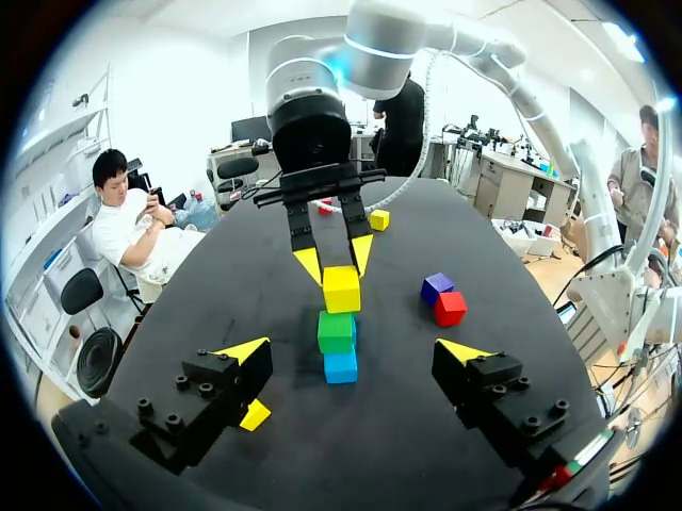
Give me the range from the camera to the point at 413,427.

~16.0 cm.

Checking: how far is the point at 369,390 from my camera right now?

~19.5 cm.

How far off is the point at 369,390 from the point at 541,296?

~32.8 cm.

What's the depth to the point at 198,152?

~206.3 cm.

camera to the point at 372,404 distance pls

~18.3 cm.

